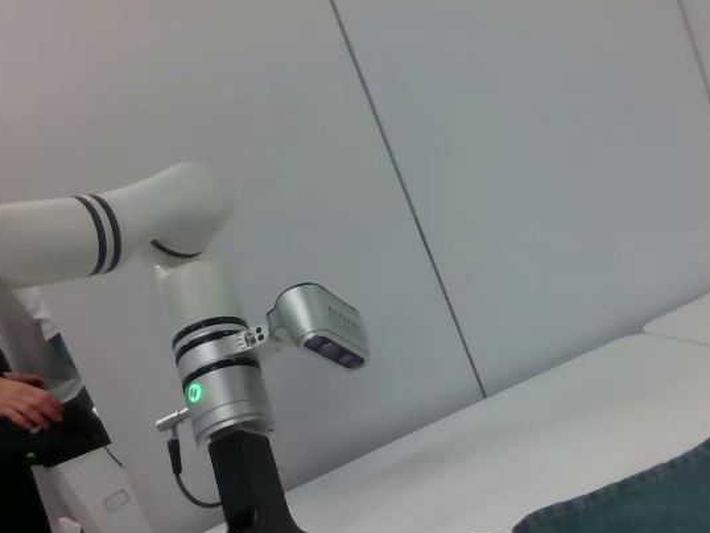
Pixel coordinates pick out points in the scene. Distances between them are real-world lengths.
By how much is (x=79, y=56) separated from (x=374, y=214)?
0.340 metres

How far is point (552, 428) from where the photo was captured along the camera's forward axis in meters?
0.760

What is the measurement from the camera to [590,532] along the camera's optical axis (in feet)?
1.802

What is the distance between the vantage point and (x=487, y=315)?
927mm

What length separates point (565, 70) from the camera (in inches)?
35.76

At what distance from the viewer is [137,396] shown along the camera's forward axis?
0.861m

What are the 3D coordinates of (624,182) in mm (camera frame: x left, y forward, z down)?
(-318, 936, -99)

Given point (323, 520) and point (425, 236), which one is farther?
point (425, 236)

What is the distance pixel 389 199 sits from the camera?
2.927 ft

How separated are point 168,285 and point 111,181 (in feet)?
0.903

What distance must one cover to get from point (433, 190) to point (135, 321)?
0.353 metres

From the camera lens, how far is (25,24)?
81.4 cm

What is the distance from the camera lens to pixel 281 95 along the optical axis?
861 mm

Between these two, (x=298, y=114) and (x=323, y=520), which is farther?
(x=298, y=114)

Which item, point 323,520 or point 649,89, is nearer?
point 323,520

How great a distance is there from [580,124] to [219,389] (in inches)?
22.35

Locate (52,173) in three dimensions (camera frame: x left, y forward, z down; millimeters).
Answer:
(306, 830, -94)

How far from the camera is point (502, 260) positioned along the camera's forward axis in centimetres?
92.3

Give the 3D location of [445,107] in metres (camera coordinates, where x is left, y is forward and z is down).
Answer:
(-0.101, 0.892, -0.178)

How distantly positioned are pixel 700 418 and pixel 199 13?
0.618m

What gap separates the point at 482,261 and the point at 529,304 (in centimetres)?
7.8
